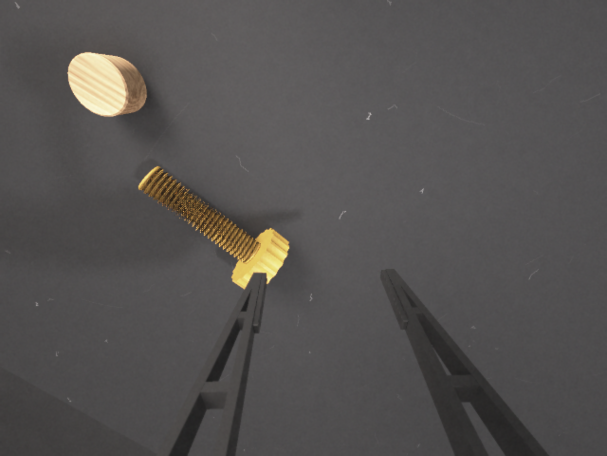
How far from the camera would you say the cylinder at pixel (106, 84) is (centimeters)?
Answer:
15
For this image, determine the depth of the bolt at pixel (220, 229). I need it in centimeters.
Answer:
18
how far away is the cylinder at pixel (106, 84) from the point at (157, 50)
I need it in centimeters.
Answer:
4
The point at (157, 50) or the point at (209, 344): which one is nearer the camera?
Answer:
point at (157, 50)
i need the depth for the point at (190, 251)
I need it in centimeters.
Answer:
23
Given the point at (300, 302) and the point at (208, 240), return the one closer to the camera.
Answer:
point at (208, 240)
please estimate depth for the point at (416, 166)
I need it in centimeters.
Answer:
19
